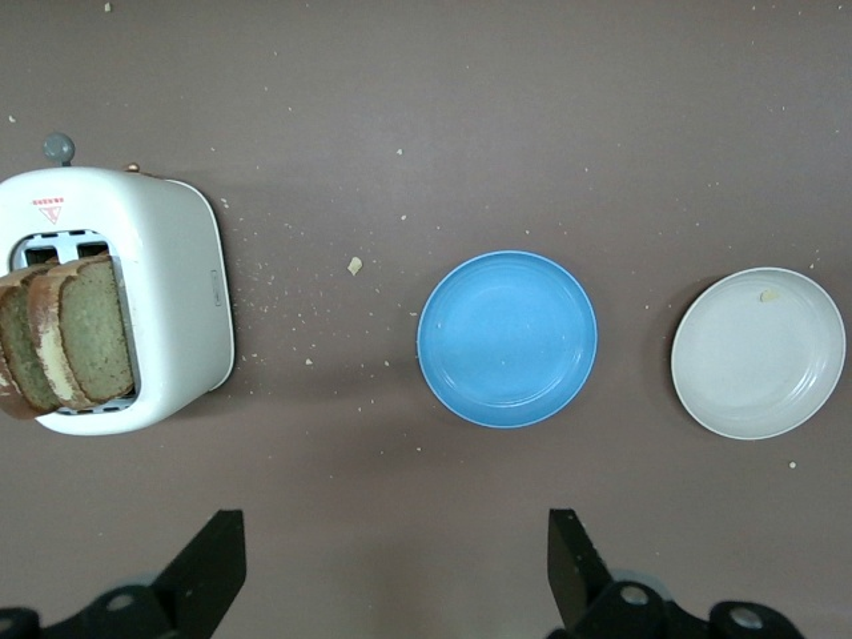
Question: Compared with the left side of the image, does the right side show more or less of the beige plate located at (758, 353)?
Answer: More

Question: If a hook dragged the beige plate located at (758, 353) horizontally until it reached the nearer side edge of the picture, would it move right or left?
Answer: Right

